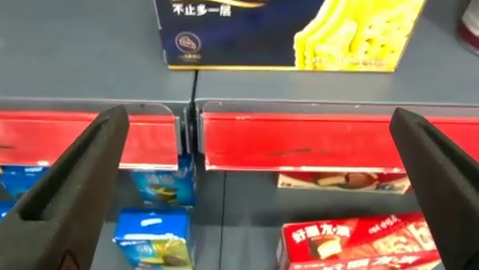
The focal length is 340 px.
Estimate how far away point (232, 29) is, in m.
0.216
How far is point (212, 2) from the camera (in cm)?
20.3
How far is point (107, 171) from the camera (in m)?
0.101
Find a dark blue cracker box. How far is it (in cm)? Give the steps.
Pixel: (153, 240)
Opposite edges: (113, 239), (191, 239)
Size in pixels = 191 - 113 = 78 px
Actual size ≈ 10.2 cm
Depth = focal length × actual size / size in pixels = 340 × 10.2 / 78 = 44.5 cm
